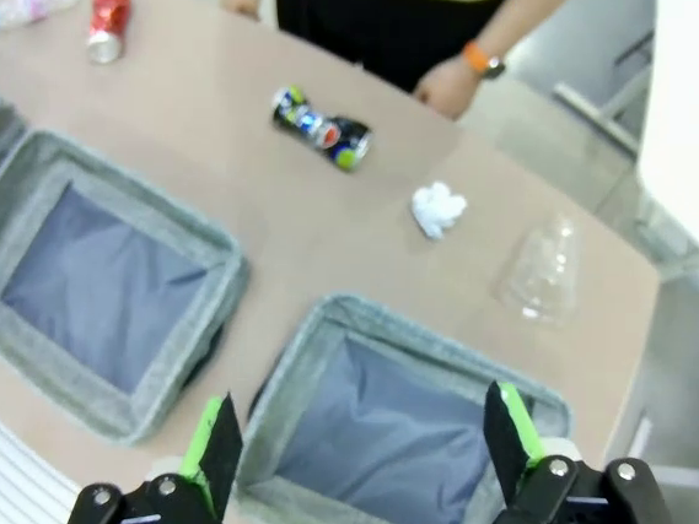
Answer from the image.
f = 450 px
Seen from the camera, the cup seen at 541,268 lies at a depth of 517 millimetres.
Seen from the camera, pixel 296,248 lies at a depth of 480 millimetres.
Seen from the camera, pixel 30,124 lies at a depth of 466 millimetres.
Seen from the camera, pixel 600,259 lies at a depth of 543 millimetres.
Seen from the camera, pixel 251,295 lies at a depth of 459 millimetres.
Seen from the camera, pixel 165,215 lies at a depth of 447 millimetres.
distance from pixel 600,259 to the cup seen at 541,268 is roughly 107 millimetres
